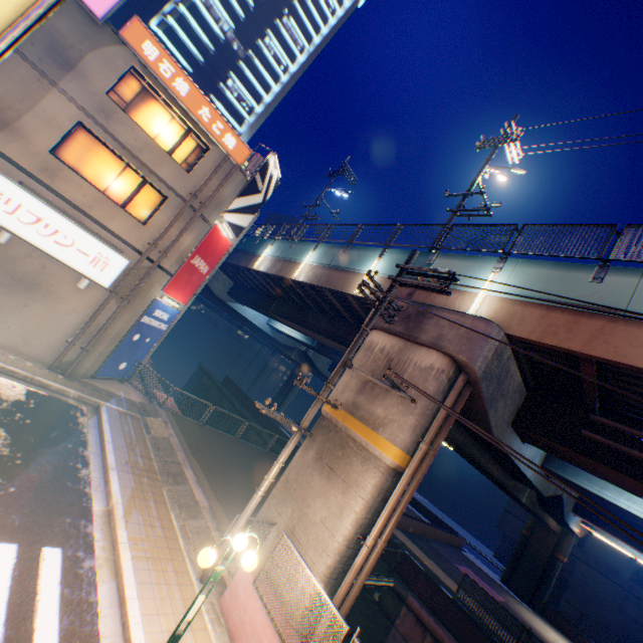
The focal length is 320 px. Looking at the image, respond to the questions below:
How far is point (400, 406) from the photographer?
8.78 metres

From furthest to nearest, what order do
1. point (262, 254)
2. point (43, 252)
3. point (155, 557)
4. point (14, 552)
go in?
point (262, 254)
point (43, 252)
point (155, 557)
point (14, 552)

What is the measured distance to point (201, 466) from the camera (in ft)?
41.3

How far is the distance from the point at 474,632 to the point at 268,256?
67.7 ft

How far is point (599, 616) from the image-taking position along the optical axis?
102 ft

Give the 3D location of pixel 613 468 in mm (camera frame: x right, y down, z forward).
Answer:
(7894, 3981, 8695)

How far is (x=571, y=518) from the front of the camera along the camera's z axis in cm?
2180

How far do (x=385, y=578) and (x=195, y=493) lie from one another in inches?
376

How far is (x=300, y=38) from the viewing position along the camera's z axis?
4312cm

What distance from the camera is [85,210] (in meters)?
12.4

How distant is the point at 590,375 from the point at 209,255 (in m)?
16.1

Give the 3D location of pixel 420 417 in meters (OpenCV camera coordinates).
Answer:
(2.59, 2.51, 8.42)

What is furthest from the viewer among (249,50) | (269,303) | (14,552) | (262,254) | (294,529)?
(249,50)

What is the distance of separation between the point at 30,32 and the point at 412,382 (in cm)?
948

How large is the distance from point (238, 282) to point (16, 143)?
65.7 ft

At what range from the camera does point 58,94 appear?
11227 mm

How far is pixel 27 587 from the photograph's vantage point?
5410mm

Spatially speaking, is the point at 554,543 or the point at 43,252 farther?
the point at 554,543

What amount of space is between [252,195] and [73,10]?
28.6ft

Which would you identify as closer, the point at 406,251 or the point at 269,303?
the point at 406,251

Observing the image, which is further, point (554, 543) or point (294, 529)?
point (554, 543)

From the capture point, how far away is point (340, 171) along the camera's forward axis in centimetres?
2256

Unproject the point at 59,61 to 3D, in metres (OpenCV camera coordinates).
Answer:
(-9.00, -8.93, 11.05)
